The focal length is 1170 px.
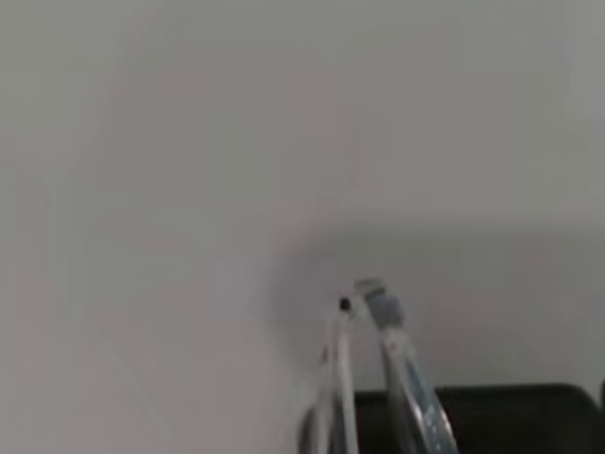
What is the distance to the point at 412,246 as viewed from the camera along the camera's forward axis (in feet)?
0.90

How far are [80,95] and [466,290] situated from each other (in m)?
0.10

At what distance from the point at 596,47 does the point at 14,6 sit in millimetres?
146

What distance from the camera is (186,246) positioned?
261mm

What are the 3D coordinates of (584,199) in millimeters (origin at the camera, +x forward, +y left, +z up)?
(290, -68, 7)

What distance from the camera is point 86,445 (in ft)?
0.81

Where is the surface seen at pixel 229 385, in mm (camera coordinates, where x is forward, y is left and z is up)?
(256, 16, -34)

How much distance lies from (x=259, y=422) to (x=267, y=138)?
0.214 feet

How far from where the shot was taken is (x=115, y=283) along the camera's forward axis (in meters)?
0.26

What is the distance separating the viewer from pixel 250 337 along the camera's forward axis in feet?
0.85

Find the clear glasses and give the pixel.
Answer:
(430, 443)

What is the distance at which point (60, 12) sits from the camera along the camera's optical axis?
267mm

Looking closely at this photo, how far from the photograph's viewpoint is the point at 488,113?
0.29 meters

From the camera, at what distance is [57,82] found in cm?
26.3

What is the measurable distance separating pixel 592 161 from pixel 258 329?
96mm
